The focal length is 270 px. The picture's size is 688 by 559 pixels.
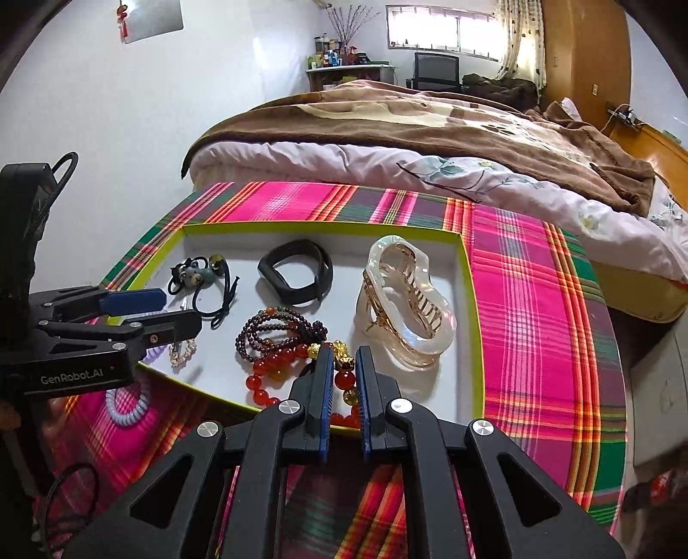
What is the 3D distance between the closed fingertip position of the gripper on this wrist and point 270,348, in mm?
57

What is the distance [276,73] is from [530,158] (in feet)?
6.585

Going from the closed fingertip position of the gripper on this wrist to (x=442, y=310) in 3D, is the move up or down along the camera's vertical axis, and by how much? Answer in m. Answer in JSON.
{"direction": "up", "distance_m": 0.024}

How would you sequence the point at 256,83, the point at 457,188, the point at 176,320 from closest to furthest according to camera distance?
the point at 176,320, the point at 457,188, the point at 256,83

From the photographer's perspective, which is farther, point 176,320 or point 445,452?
point 176,320

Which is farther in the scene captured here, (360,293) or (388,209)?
(388,209)

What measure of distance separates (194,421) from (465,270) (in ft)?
0.700

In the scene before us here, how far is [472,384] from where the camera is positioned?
4.85 inches

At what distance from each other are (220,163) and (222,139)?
0.080m

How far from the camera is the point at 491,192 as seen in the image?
17.67 inches

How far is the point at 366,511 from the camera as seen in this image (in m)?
0.102

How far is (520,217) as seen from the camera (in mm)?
259

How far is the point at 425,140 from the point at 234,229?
0.582 metres

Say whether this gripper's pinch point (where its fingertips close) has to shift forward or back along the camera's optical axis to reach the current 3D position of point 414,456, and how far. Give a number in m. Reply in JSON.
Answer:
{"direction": "back", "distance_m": 0.073}

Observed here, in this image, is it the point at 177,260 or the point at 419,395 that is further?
the point at 177,260

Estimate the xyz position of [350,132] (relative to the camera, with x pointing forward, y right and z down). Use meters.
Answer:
(0.630, 0.022, -0.425)

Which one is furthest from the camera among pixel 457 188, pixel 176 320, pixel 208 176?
pixel 208 176

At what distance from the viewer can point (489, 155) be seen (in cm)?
52.5

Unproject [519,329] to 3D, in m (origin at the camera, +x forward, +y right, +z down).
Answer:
(0.166, 0.135, 0.031)

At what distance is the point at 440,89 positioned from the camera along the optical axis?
1.782m

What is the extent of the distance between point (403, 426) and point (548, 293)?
0.203 meters

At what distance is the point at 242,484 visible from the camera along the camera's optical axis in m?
0.046

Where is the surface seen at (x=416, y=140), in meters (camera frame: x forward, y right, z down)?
(0.591, 0.193, -0.386)

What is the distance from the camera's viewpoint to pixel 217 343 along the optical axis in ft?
0.587

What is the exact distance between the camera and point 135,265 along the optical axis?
10.48 inches

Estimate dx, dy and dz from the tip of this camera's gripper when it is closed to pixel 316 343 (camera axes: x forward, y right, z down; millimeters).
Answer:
(34, -17, -2)

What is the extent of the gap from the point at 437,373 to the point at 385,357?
0.035m
